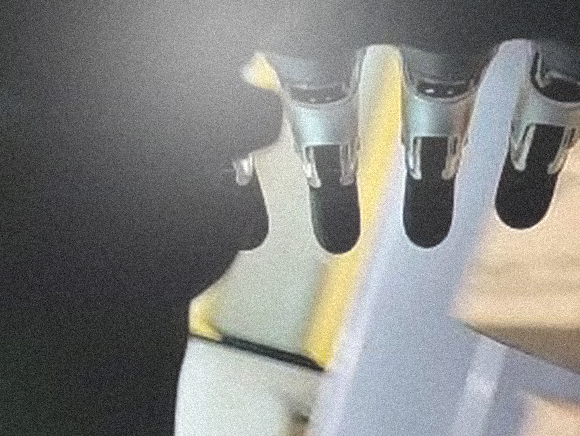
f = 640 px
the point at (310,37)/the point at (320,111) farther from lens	the point at (320,111)
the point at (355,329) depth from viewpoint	35cm
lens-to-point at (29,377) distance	6cm
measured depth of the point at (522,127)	12cm
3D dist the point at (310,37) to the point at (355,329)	28cm
